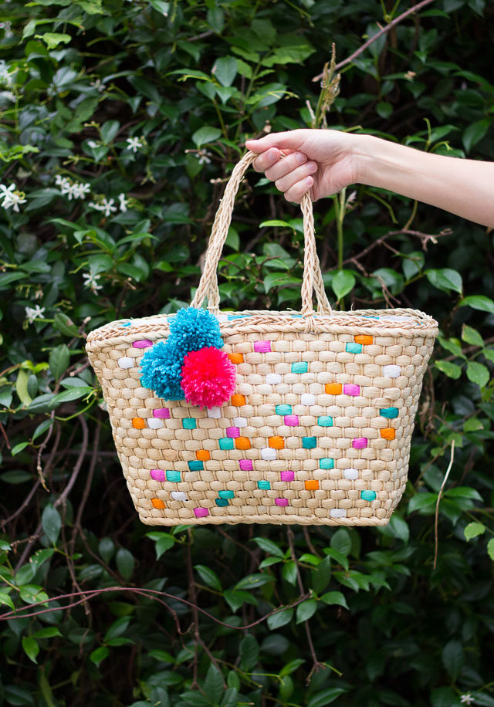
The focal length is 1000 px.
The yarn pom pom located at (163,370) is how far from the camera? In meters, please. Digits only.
1.10
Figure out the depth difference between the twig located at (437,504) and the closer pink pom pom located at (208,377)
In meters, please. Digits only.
0.36
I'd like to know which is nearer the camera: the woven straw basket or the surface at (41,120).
woven straw basket
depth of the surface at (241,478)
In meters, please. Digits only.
1.16
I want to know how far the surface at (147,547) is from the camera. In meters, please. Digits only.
1.80
